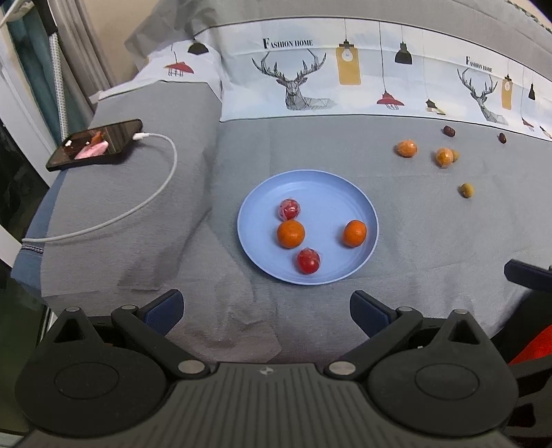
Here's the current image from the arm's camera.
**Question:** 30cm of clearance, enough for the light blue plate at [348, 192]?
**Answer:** Yes

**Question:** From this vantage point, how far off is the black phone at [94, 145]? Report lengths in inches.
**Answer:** ~10.7in

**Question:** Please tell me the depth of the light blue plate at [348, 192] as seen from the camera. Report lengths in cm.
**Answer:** ~38.4cm

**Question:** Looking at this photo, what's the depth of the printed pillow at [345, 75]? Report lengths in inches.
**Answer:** ~22.2in

